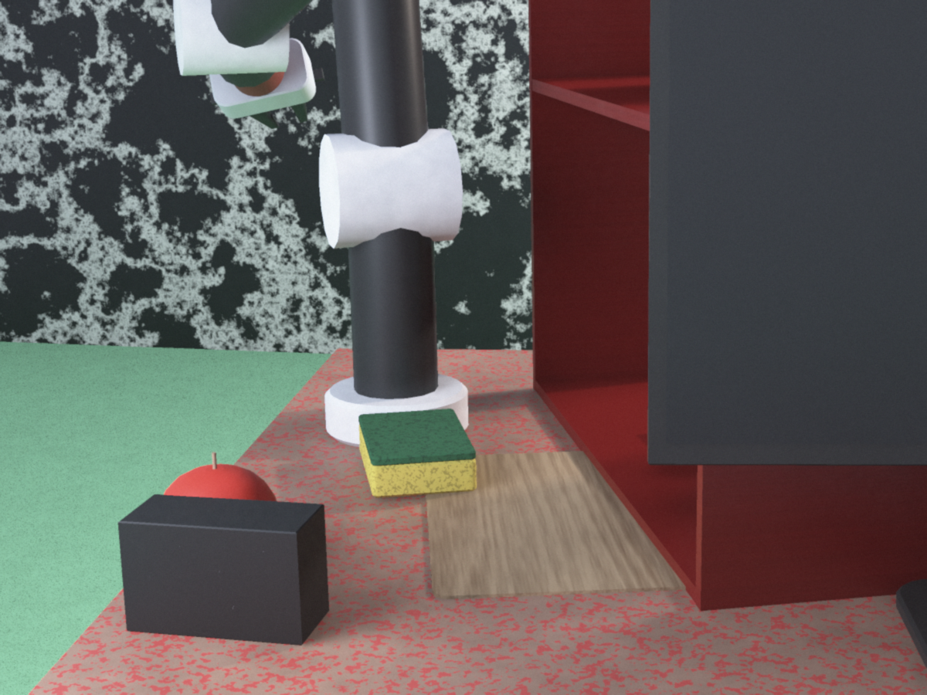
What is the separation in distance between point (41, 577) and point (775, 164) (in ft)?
7.590

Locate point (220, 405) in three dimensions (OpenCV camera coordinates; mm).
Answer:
(-630, 151, 3902)

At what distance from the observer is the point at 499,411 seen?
49.87 inches

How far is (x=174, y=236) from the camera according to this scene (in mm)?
4454

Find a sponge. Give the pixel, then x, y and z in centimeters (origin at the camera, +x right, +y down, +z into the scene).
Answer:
(416, 453), at (-3.3, 7.4, 105.3)

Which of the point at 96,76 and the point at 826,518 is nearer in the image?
the point at 826,518

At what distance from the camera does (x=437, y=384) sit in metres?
1.212

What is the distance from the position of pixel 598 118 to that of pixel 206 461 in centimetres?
232.5

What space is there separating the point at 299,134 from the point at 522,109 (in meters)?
0.654

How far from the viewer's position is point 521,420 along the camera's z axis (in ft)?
4.064

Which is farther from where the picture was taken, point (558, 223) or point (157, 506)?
point (558, 223)

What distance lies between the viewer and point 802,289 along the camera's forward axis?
0.749 meters

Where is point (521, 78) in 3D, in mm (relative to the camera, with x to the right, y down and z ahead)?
(159, -733, 4098)

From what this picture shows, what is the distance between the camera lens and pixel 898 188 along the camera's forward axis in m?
0.734

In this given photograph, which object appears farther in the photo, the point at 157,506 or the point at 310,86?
the point at 310,86

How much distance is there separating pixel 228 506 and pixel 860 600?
36.7cm

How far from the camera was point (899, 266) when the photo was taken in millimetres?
743

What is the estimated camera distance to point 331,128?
13.976 ft
